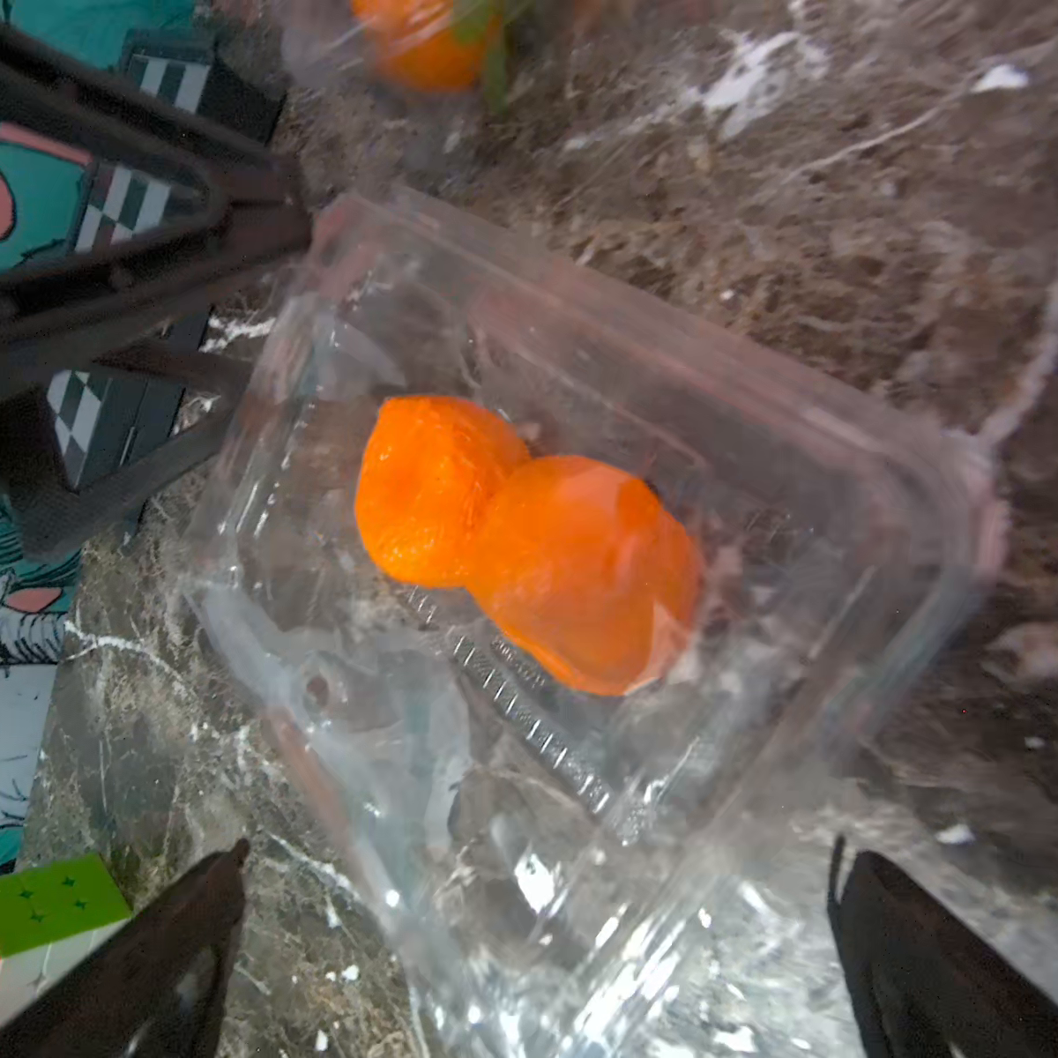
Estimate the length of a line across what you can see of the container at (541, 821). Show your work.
Real span ~ 22.0 cm
Edges: (400, 957), (692, 316)
Apparent span = sqrt((692 - 400)**2 + (957 - 316)**2) = 704 px
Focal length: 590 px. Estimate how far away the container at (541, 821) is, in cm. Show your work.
Distance = focal length * real span / apparent span = 590 * 22.0 / 704 = 18.4 cm
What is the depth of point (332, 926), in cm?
22.8
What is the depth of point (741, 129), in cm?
17.1
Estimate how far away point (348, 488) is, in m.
0.251
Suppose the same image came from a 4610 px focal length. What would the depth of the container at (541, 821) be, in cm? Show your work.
Distance = focal length * real span / apparent span = 4610 * 22.0 / 704 = 144.1 cm
